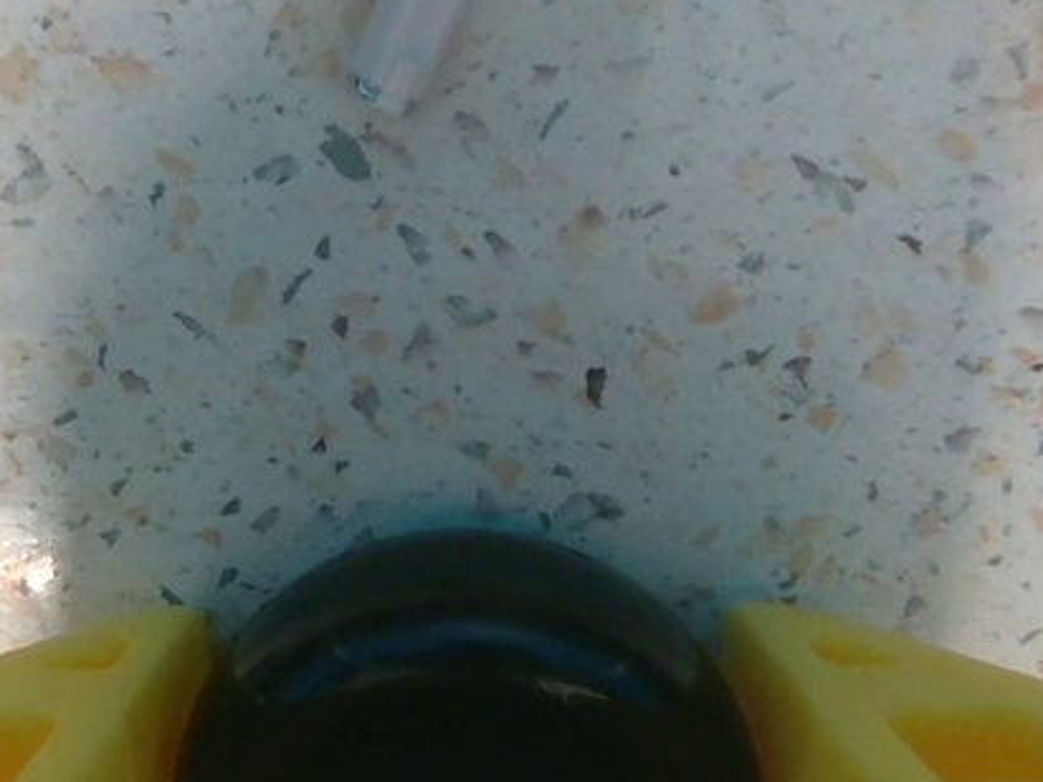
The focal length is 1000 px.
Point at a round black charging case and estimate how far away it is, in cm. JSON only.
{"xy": [454, 707], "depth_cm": 7.3}
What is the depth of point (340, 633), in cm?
7.5
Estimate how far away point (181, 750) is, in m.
0.081
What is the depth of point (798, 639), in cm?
8.0
